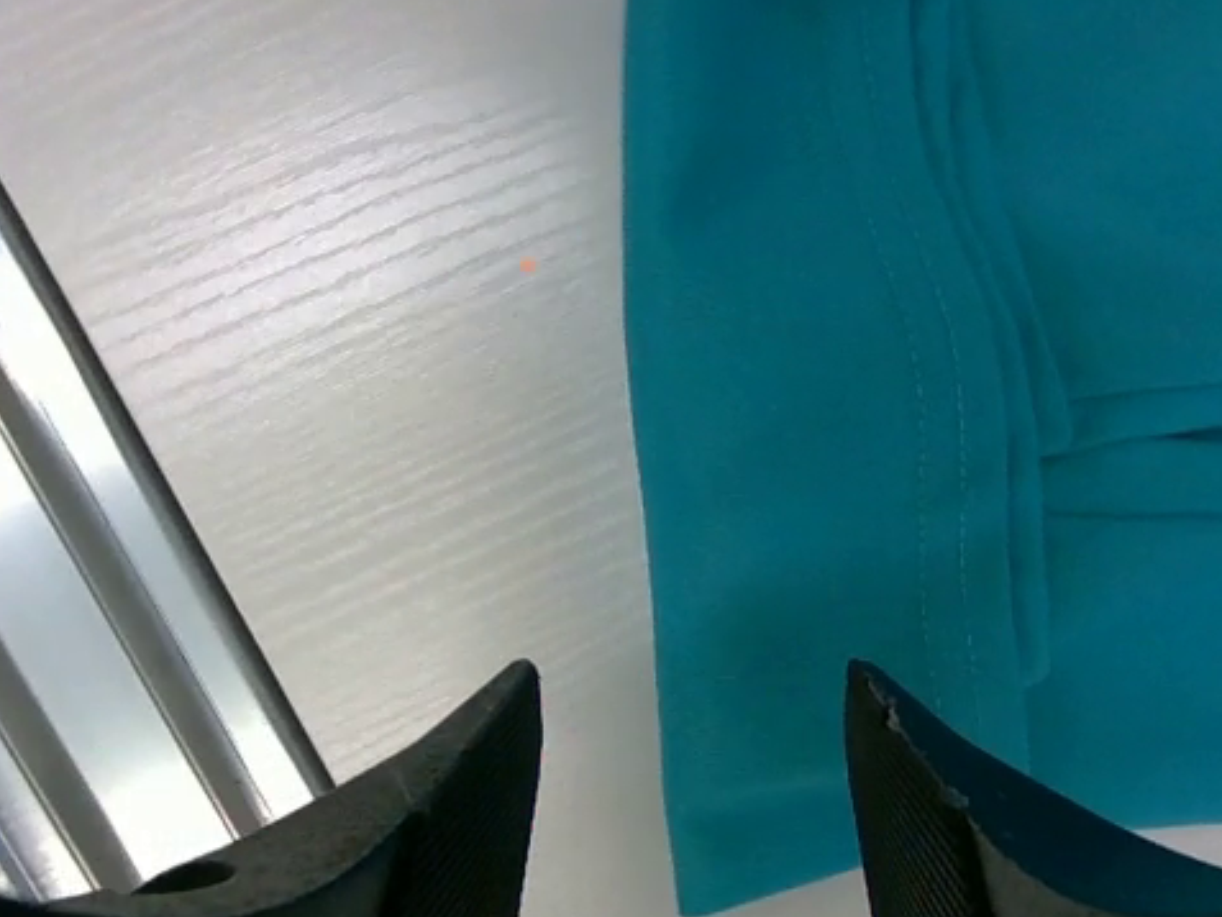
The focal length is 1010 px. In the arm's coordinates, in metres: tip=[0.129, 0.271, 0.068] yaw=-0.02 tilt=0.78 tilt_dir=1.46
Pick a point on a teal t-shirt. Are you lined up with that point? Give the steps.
Teal t-shirt: at (1166, 313)
Going straight down, the gripper lands at: (663, 621)
Gap right in the image ≈ 0.102 m
Gap up in the image ≈ 0.062 m
Image right, in the arm's axes = (cos(yaw), sin(yaw)) = (cos(-0.02), sin(-0.02)) = (1.000, -0.020)
Image up, in the arm's axes = (-sin(yaw), cos(yaw)) = (0.020, 1.000)
Move = gap right * image right + gap up * image up = 0.102 * (1.000, -0.020) + 0.062 * (0.020, 1.000) = (0.103, 0.060) m
Target = tip + move = (0.129, 0.271) + (0.103, 0.060) = (0.232, 0.331) m
Length of the move = sqrt(0.103^2 + 0.060^2) = 0.119 m
Lined up (within 0.02 m)? 0.119 >= 0.02, so no
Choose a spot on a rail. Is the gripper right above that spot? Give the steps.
Rail: at (39, 518)
Going straight down, the gripper lands at: (663, 621)
Gap right in the image ≈ -0.122 m
Gap up in the image ≈ 0.024 m
Image right, in the arm's axes = (cos(yaw), sin(yaw)) = (cos(-0.02), sin(-0.02)) = (1.000, -0.020)
Image up, in the arm's axes = (-sin(yaw), cos(yaw)) = (0.020, 1.000)
Move = gap right * image right + gap up * image up = -0.122 * (1.000, -0.020) + 0.024 * (0.020, 1.000) = (-0.122, 0.026) m
Target = tip + move = (0.129, 0.271) + (-0.122, 0.026) = (0.007, 0.297) m
Length of the move = sqrt((-0.122)^2 + 0.026^2) = 0.125 m
Lined up (within 0.02 m)? 0.125 >= 0.02, so no
